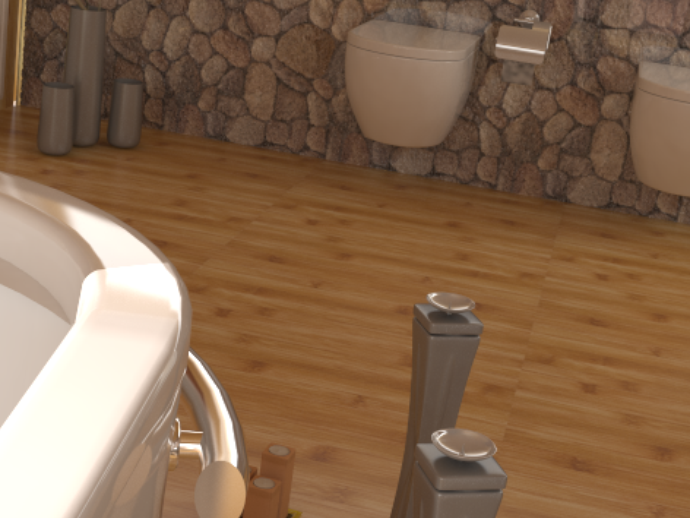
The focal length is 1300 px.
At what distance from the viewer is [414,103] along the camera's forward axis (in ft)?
12.7

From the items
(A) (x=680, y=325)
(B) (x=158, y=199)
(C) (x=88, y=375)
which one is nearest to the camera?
(C) (x=88, y=375)

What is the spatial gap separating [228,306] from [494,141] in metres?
1.59

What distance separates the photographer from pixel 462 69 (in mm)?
3907

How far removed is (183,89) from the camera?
4.50 meters

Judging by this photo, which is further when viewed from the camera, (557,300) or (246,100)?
(246,100)

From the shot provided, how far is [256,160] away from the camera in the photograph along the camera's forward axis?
4.36 m

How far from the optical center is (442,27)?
4248 mm

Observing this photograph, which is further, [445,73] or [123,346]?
[445,73]

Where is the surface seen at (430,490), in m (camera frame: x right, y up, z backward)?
(0.09, -0.24, -1.35)

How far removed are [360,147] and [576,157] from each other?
0.73m

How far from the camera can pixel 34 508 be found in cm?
81

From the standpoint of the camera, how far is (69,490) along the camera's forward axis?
82 centimetres

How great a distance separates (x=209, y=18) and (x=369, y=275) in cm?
147

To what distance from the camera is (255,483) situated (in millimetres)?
2030

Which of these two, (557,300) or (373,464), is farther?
(557,300)

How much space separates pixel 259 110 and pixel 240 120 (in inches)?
3.1

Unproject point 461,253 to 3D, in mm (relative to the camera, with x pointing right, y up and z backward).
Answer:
(325, 15, -3639)

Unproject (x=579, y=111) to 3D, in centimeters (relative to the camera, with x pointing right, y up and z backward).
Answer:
(76, 48, -422)

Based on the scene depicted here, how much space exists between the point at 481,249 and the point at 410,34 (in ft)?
2.54

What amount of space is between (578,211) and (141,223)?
4.95ft

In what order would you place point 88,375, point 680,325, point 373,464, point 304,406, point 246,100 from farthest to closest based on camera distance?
point 246,100
point 680,325
point 304,406
point 373,464
point 88,375

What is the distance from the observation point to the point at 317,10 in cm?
432
